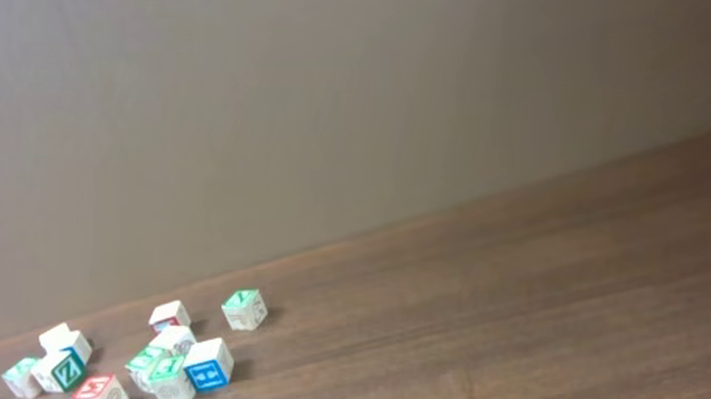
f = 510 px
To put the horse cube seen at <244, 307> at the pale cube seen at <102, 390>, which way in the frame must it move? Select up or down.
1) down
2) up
1
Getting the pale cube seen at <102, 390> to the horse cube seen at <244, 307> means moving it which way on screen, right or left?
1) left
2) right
2
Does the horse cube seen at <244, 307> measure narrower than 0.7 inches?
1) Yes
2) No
2
